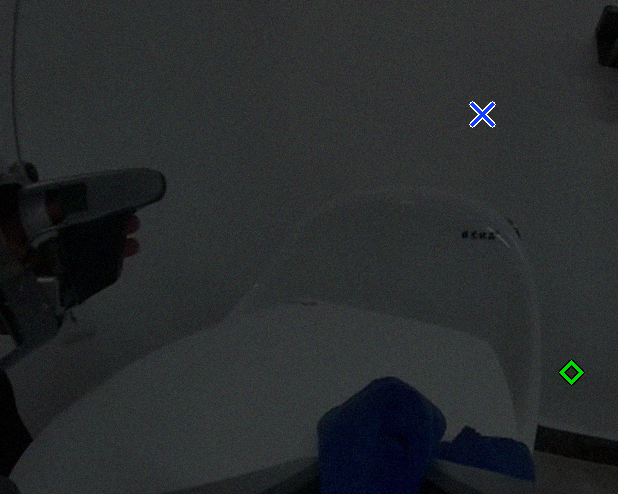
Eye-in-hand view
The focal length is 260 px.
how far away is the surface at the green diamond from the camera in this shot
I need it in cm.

37.9 cm

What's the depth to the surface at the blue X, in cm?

51.3 cm

